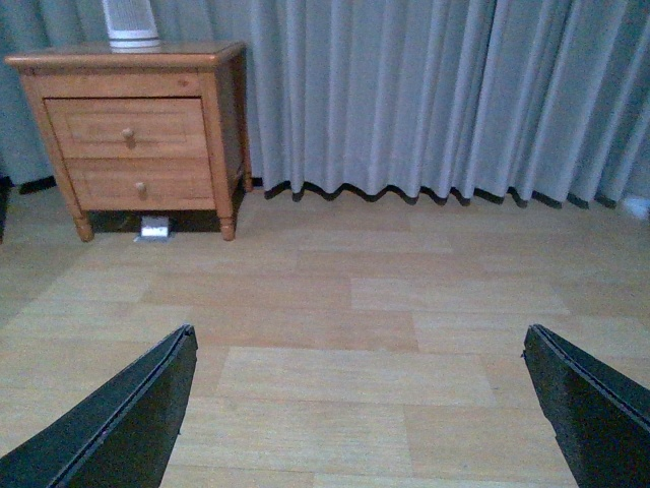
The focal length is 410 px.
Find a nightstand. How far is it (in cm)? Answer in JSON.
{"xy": [143, 127], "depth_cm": 100.6}
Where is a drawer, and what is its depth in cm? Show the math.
Position in the image: (93, 127)
Endpoints: (54, 128), (203, 128)
Apparent size = 203 - 54 = 149 px
Real size ≈ 37.5 cm
Distance from the camera = focal length * real size / apparent size = 410 * 37.5 / 149 = 103.2 cm
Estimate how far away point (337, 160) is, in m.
1.38
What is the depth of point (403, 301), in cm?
96.5
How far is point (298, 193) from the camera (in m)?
1.48
